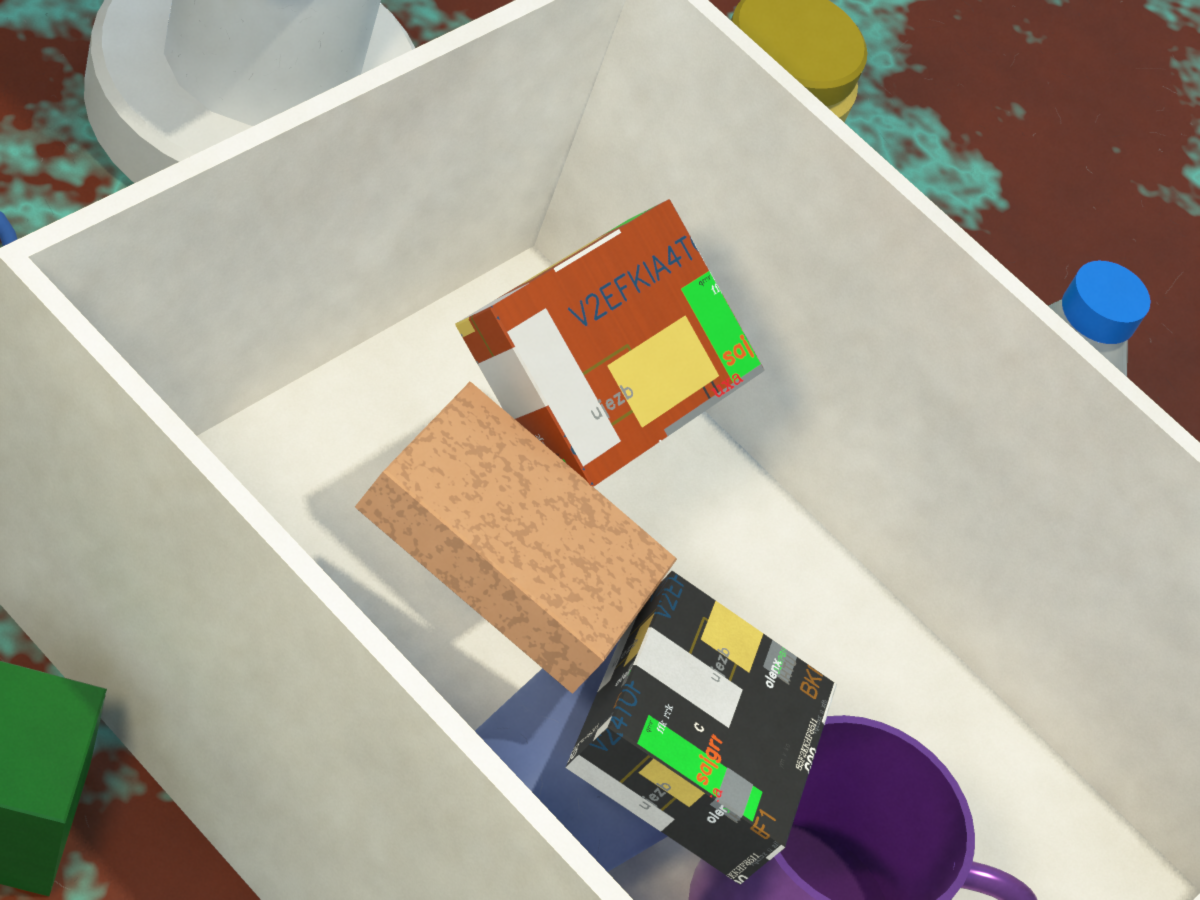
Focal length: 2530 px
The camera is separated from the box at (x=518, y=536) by 0.829 m.
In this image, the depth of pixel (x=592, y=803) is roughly 0.849 m.
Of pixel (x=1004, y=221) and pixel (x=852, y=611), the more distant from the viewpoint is pixel (x=1004, y=221).
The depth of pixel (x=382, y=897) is 0.807 m.
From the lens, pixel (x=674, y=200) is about 1.011 m away.
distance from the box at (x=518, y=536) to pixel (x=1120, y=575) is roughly 0.241 m
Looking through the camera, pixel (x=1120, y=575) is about 0.931 m away.
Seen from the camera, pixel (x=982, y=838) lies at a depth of 0.965 m.
